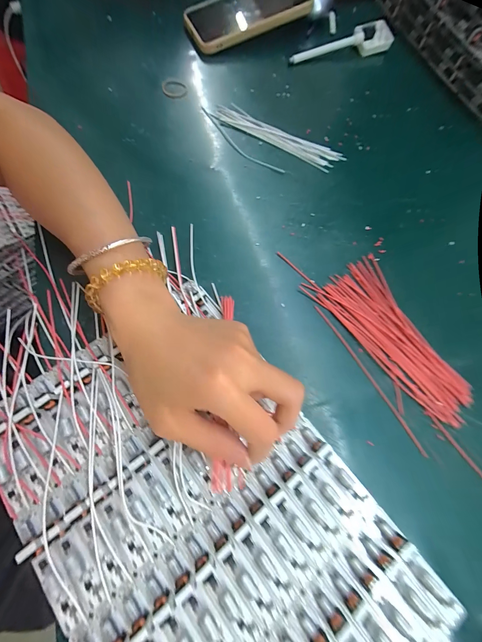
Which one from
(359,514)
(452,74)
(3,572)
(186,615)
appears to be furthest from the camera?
(452,74)

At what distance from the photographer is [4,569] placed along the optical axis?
27.5cm

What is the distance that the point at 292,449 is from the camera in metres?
0.19

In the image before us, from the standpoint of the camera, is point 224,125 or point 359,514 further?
point 224,125

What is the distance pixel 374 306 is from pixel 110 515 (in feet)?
0.85

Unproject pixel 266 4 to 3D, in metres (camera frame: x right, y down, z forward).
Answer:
(0.033, -0.404, 0.337)

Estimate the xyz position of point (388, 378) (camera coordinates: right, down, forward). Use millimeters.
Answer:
(122, 48, 219)

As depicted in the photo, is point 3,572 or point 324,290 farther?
point 3,572

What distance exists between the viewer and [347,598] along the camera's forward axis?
0.534ft

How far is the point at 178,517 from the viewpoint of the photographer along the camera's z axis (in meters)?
0.18

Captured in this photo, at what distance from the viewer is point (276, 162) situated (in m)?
0.29

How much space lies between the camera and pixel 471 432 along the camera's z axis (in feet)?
0.68

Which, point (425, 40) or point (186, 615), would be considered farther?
point (425, 40)

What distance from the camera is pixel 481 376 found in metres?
0.22

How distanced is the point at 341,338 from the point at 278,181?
17.7 cm

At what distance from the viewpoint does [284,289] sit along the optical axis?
0.794 ft

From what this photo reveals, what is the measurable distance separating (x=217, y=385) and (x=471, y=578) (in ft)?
0.72

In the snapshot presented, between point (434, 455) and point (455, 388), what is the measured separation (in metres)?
0.06

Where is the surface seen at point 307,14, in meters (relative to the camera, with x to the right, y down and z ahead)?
(0.077, -0.354, 0.305)

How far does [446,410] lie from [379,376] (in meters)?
0.06

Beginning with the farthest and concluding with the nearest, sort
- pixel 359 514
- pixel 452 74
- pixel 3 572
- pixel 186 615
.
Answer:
pixel 452 74
pixel 3 572
pixel 359 514
pixel 186 615

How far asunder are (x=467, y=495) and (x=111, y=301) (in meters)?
0.28

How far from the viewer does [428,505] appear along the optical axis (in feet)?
0.62
